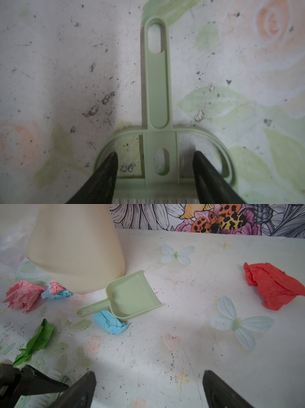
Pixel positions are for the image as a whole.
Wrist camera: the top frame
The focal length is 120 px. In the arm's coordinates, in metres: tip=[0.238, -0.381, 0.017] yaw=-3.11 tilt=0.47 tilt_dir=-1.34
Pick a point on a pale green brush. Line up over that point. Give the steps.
Pale green brush: pixel (158, 78)
Spot straight below the gripper: (156, 157)
Error right in the picture ≈ 0.002 m
Error up in the picture ≈ 0.058 m
Picture right, in the arm's axes = (cos(yaw), sin(yaw)) = (cos(-3.11), sin(-3.11)) = (-1.000, -0.032)
Picture up, in the arm's axes = (-sin(yaw), cos(yaw)) = (0.032, -1.000)
Move = error right × picture right + error up × picture up = 0.002 × (-1.000, -0.032) + 0.058 × (0.032, -1.000) = (0.000, -0.058) m
Goal = tip + move = (0.238, -0.381) + (0.000, -0.058) = (0.238, -0.439) m
Length of the move = √(0.000² + (-0.058)²) = 0.058 m
Already lined up (within 0.02 m)? 0.058 ≥ 0.02, so no
